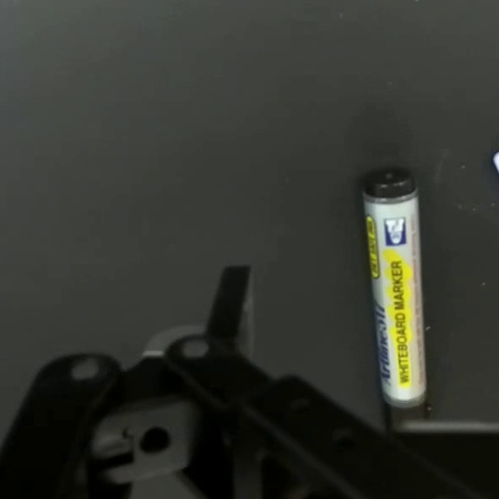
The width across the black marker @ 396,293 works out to 1.8 cm.
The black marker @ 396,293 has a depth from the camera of 22.3 cm.
